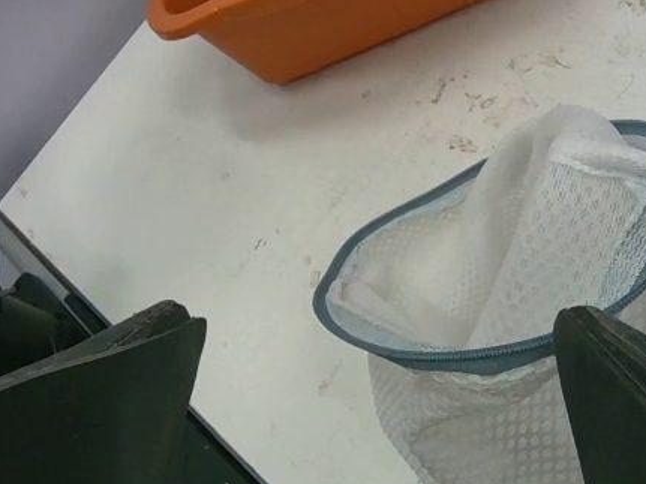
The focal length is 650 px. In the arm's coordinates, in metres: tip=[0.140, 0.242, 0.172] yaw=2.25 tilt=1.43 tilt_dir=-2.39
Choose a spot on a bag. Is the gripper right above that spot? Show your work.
Bag: pixel (597, 218)
Spot straight below the gripper: (570, 462)
Gap right in the image ≈ 0.049 m
Gap up in the image ≈ 0.030 m
Image right, in the arm's axes = (cos(yaw), sin(yaw)) = (cos(2.25), sin(2.25)) = (-0.628, 0.778)
Image up, in the arm's axes = (-sin(yaw), cos(yaw)) = (-0.778, -0.628)
Move = gap right × image right + gap up × image up = 0.049 × (-0.628, 0.778) + 0.030 × (-0.778, -0.628) = (-0.054, 0.019) m
Target = tip + move = (0.140, 0.242) + (-0.054, 0.019) = (0.086, 0.261) m
Length of the move = √((-0.054)² + 0.019²) = 0.057 m
Lined up (within 0.02 m)? 0.057 ≥ 0.02, so no
